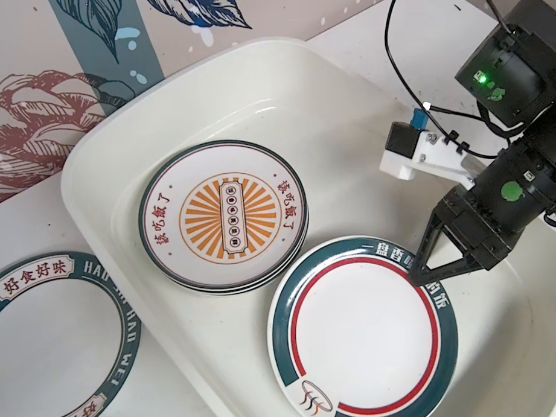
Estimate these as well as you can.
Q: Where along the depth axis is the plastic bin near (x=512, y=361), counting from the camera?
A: Looks like 14.8 in.
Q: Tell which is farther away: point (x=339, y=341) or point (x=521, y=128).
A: My answer is point (x=339, y=341).
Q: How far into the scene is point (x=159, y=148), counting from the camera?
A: Its depth is about 19.4 in.
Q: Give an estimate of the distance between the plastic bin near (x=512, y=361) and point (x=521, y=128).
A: Straight line: 8.4 in.
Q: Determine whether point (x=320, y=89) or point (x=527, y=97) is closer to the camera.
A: Point (x=527, y=97) is nearer.
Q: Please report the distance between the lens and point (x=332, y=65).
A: 19.1 in from the camera.
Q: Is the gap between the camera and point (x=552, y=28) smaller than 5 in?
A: No
